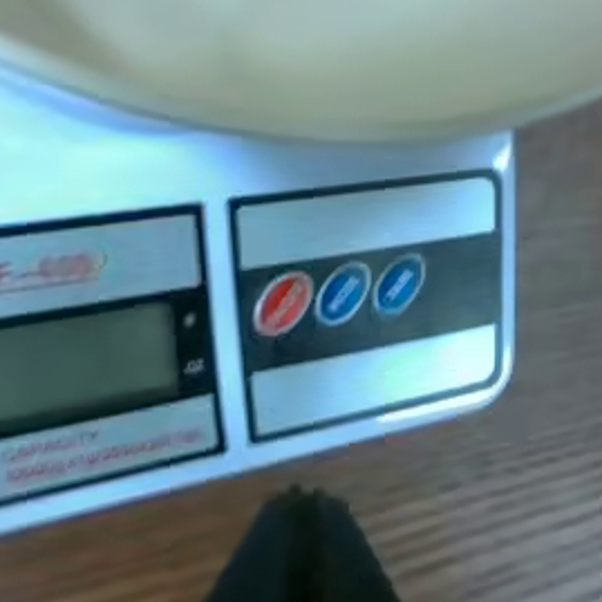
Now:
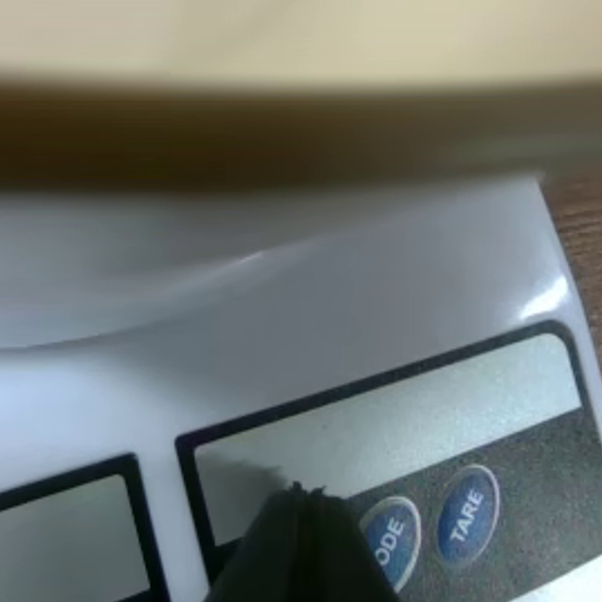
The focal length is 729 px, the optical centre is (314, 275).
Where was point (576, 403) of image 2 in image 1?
[491, 228]
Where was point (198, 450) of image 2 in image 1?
[240, 209]
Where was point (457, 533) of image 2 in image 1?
[391, 292]
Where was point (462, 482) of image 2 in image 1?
[402, 263]
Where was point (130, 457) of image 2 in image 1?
[200, 205]
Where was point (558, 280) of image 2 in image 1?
[504, 144]
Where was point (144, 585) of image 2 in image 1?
[196, 282]
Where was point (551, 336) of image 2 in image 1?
[486, 180]
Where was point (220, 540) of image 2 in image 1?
[245, 266]
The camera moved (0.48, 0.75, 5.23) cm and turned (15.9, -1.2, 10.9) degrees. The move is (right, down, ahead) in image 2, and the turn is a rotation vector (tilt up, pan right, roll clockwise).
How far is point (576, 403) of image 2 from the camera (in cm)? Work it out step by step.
In image 1: (491, 228)
Lens distortion: small
Corrected for the turn = (491, 228) rotated by (-15.9, 1.2, -10.9) degrees = (517, 396)
Disparity in x = 517 − 576 = -59 px
Pixels from centre = 517 − 314 = 203 px
Depth = (focal length × move right − pixels from centre × move ahead) ÷ disparity = (729 × 0.48 − 203 × 5.23) ÷ (-59) = (349.92 − 1061.69) ÷ (-59) = -711.77 ÷ (-59) = 12.1 cm
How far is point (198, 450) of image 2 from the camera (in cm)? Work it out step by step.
In image 1: (240, 209)
Lens distortion: small
Corrected for the turn = (240, 209) rotated by (-15.9, 1.2, -10.9) degrees = (263, 426)
Disparity in x = 263 − 198 = 65 px
Pixels from centre = 263 − 314 = -51 px
Depth = (focal length × move right − pixels from centre × move ahead) ÷ disparity = (729 × 0.48 − (-51) × 5.23) ÷ 65 = (349.92 − (-266.73)) ÷ 65 = 616.65 ÷ 65 = 9.5 cm
